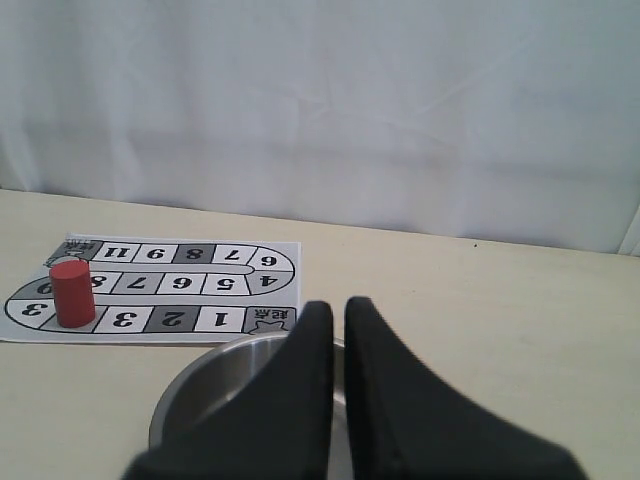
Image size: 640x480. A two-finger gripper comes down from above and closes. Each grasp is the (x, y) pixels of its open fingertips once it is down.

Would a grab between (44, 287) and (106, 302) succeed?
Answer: Yes

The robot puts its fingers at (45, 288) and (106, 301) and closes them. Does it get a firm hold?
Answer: Yes

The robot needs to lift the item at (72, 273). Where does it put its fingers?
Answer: [[40, 303], [105, 290]]

